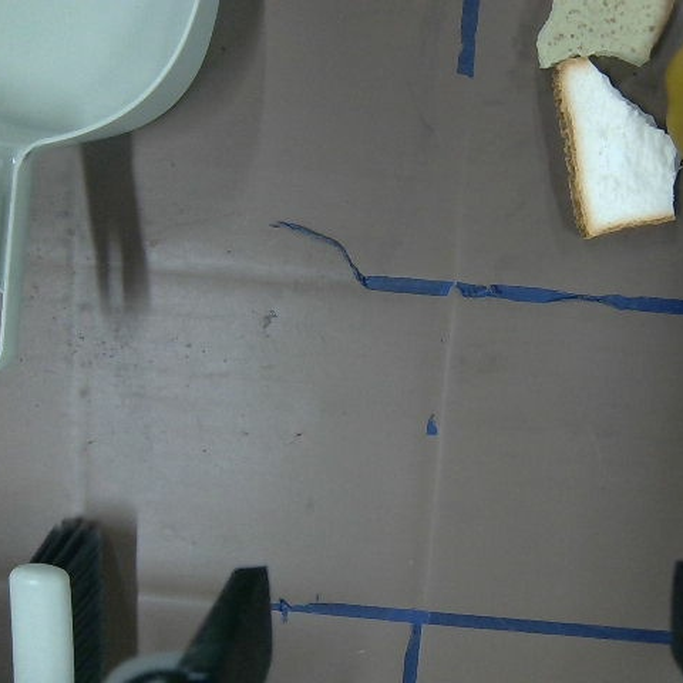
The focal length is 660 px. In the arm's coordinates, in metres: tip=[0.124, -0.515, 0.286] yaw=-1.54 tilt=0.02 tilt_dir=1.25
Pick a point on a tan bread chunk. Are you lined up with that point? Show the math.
Tan bread chunk: at (623, 29)
Spot straight below the gripper: (447, 381)
Offset right in the image ≈ 0.110 m
Offset up in the image ≈ 0.219 m
Image right, in the arm's axes = (cos(yaw), sin(yaw)) = (cos(-1.54), sin(-1.54)) = (0.031, -1.000)
Image up, in the arm's axes = (-sin(yaw), cos(yaw)) = (1.000, 0.031)
Move = offset right × image right + offset up × image up = 0.110 × (0.031, -1.000) + 0.219 × (1.000, 0.031) = (0.222, -0.103) m
New position = tip + move = (0.124, -0.515) + (0.222, -0.103) = (0.346, -0.618) m
Length of the move = √(0.222² + (-0.103)²) = 0.245 m
Lined up (within 0.02 m)? 0.245 ≥ 0.02, so no
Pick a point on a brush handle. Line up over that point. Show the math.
Brush handle: at (39, 586)
Spot straight below the gripper: (447, 381)
Offset right in the image ≈ -0.263 m
Offset up in the image ≈ -0.121 m
Image right, in the arm's axes = (cos(yaw), sin(yaw)) = (cos(-1.54), sin(-1.54)) = (0.031, -1.000)
Image up, in the arm's axes = (-sin(yaw), cos(yaw)) = (1.000, 0.031)
Move = offset right × image right + offset up × image up = -0.263 × (0.031, -1.000) + (-0.121) × (1.000, 0.031) = (-0.129, 0.259) m
New position = tip + move = (0.124, -0.515) + (-0.129, 0.259) = (-0.005, -0.256) m
Length of the move = √((-0.129)² + 0.259²) = 0.289 m
Lined up before the move (within 0.02 m)? 0.289 ≥ 0.02, so no
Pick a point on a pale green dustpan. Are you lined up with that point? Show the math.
Pale green dustpan: at (57, 71)
Spot straight below the gripper: (447, 381)
Offset right in the image ≈ -0.246 m
Offset up in the image ≈ 0.207 m
Image right, in the arm's axes = (cos(yaw), sin(yaw)) = (cos(-1.54), sin(-1.54)) = (0.031, -1.000)
Image up, in the arm's axes = (-sin(yaw), cos(yaw)) = (1.000, 0.031)
Move = offset right × image right + offset up × image up = -0.246 × (0.031, -1.000) + 0.207 × (1.000, 0.031) = (0.199, 0.252) m
New position = tip + move = (0.124, -0.515) + (0.199, 0.252) = (0.323, -0.263) m
Length of the move = √(0.199² + 0.252²) = 0.321 m
Lined up (within 0.02 m)? 0.321 ≥ 0.02, so no
